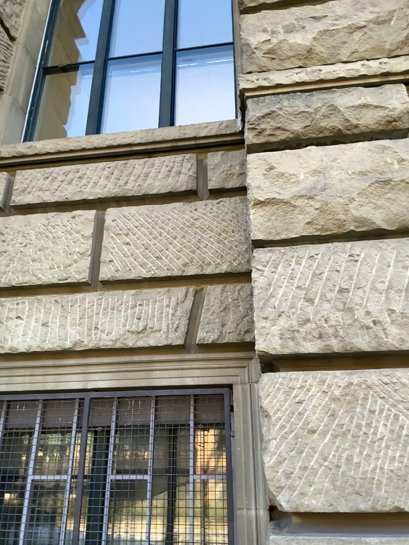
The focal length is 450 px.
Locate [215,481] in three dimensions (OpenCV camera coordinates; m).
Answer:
(0.06, 1.05, 2.20)

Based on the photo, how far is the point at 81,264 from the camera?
2.39 metres

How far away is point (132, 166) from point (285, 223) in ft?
3.58

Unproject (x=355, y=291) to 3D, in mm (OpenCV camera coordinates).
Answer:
(567, 93, 1682)

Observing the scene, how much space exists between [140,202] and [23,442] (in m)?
1.37

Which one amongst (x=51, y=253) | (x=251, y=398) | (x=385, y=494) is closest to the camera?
(x=385, y=494)

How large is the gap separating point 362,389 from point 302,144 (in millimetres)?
1151

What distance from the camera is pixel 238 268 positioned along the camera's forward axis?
224 cm

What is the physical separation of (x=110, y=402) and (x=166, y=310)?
53 cm

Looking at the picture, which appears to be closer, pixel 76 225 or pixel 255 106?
pixel 255 106

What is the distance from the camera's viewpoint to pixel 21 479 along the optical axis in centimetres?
206

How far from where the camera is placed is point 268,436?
1.54 m

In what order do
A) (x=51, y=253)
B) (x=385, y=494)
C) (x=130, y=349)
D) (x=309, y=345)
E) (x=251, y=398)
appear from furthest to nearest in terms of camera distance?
(x=51, y=253)
(x=130, y=349)
(x=251, y=398)
(x=309, y=345)
(x=385, y=494)

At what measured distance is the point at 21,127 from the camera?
10.7 feet

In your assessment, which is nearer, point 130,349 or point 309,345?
point 309,345

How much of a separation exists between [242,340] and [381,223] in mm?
790

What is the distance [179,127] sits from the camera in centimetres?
267

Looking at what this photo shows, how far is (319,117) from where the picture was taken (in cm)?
207

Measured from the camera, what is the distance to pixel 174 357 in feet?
7.06

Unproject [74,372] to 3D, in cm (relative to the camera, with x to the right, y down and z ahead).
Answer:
(-63, 52, 222)

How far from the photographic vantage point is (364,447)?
147 centimetres

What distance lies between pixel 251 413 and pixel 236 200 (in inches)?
42.9

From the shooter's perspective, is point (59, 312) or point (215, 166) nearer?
point (59, 312)
